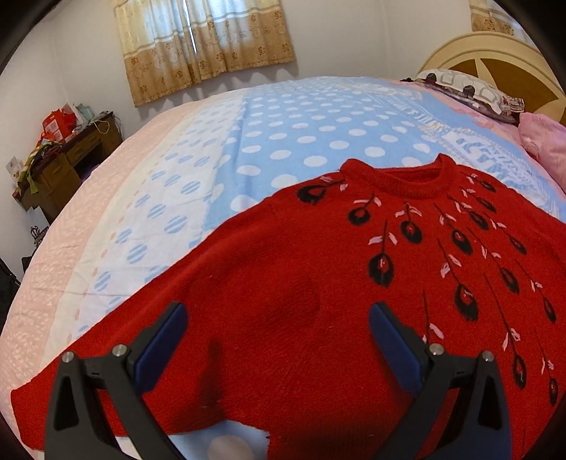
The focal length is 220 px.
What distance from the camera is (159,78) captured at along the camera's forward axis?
4.132 feet

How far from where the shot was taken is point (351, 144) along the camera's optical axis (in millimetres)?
288

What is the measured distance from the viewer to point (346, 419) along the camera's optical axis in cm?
8.2

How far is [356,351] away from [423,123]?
1.562ft

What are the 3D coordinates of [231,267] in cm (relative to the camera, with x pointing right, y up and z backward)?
(-3.4, -2.0, -16.5)

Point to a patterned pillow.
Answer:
(466, 88)

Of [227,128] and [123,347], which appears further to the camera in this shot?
[227,128]

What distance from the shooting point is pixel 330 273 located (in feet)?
0.494

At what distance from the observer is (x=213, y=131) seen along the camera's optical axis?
42.2cm

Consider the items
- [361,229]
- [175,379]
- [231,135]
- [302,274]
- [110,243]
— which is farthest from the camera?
[231,135]

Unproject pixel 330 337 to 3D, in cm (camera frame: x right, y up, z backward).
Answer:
(3.3, -5.8, -11.9)

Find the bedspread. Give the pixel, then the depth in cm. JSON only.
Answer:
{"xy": [283, 117], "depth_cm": 41.7}

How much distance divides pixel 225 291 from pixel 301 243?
0.070 meters

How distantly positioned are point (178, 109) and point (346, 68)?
1.534 meters

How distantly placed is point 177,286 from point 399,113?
542 millimetres

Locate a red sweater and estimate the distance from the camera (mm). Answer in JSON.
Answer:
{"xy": [301, 283], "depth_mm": 148}

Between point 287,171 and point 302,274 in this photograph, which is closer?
point 302,274

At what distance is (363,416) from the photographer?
81mm

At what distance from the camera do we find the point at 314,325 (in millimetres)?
127

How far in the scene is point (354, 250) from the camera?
0.162 metres

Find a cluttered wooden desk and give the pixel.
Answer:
(63, 159)
